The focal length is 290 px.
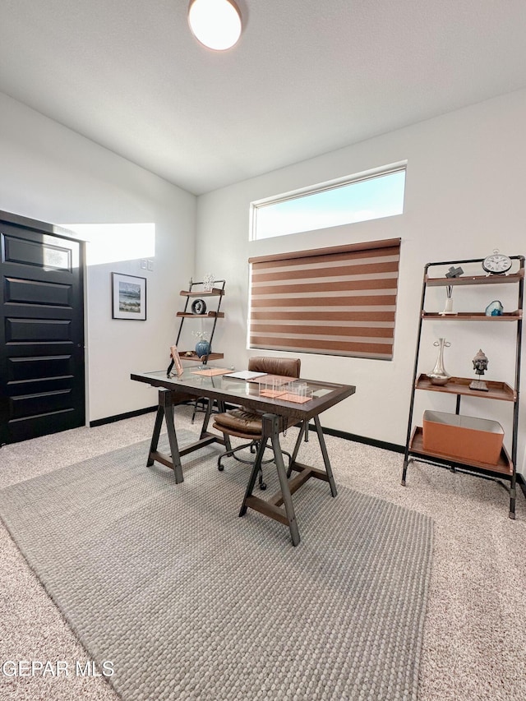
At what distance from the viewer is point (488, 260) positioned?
2.17 m

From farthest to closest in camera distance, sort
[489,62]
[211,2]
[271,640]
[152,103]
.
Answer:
[152,103] > [489,62] > [211,2] > [271,640]

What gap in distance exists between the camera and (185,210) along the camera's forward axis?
4.29 metres

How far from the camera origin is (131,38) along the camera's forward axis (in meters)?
1.96

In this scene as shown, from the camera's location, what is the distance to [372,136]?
2.89m

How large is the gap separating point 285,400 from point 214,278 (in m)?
3.05

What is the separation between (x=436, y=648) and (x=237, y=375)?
182cm

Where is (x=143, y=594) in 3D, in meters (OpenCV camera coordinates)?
(-0.55, 1.12, 1.32)

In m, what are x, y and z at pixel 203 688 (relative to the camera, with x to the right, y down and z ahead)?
(-0.20, 1.14, 0.97)

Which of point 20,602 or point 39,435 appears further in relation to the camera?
point 39,435

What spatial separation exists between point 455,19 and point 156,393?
172 inches

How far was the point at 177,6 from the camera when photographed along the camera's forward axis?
174 cm

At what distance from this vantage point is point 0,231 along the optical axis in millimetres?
2600

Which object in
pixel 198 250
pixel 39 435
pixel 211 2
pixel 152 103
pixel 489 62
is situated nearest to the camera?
pixel 211 2

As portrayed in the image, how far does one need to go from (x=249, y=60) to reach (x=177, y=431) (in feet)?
11.2

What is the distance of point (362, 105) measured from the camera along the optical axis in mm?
2492

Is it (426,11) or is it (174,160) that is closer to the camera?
(426,11)

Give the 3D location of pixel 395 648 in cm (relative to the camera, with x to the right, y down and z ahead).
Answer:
(51, 116, 111)

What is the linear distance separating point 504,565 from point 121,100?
4322 mm

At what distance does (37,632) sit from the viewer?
1139 mm

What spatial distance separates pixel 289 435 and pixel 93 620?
2327 mm

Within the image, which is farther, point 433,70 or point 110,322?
point 110,322

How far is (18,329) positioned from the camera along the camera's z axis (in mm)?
2791
